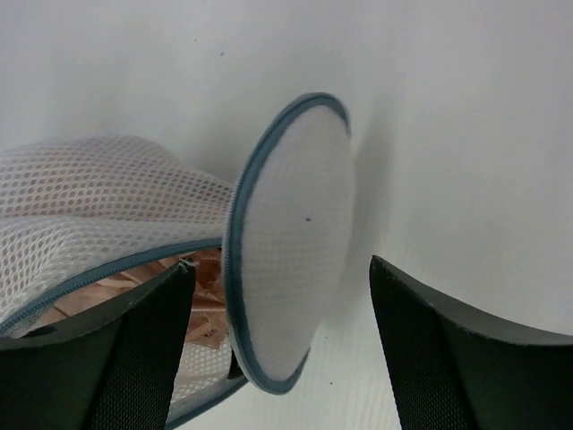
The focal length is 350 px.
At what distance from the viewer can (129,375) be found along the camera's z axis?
0.087 metres

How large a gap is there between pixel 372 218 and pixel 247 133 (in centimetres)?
12.4

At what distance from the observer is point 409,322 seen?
0.102 meters

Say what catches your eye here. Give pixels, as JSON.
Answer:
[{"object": "round lid", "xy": [291, 233]}]

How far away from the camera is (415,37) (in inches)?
10.89

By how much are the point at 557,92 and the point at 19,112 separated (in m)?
0.467

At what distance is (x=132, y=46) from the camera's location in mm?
320

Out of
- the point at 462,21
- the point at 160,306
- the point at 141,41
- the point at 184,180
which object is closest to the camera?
the point at 160,306

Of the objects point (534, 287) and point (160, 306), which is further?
point (534, 287)

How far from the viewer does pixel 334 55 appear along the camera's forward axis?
0.942 ft

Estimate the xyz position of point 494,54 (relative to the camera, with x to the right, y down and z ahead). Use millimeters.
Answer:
(161, -124, 266)

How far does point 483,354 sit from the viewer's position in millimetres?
64

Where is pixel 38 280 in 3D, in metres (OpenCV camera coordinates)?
(-0.093, 0.024, 0.130)

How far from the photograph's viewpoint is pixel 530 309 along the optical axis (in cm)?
25.0

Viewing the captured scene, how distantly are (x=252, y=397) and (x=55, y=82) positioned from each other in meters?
0.339

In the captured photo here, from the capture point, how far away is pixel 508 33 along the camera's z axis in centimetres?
26.5

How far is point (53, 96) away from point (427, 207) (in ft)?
1.161

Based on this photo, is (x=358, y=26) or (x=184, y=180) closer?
(x=184, y=180)
